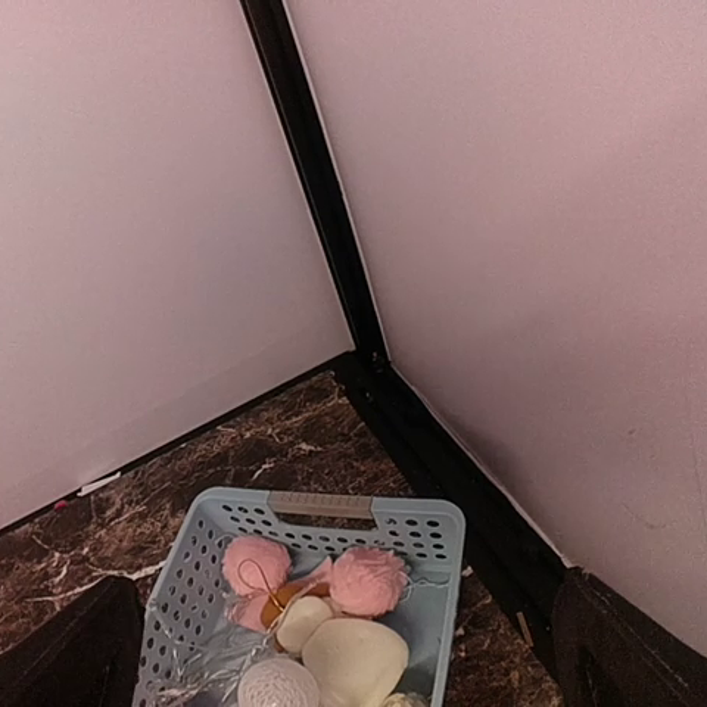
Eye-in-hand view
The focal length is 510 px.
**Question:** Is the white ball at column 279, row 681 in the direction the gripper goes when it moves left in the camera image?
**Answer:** Yes

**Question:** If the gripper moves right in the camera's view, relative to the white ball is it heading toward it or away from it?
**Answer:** Away from it

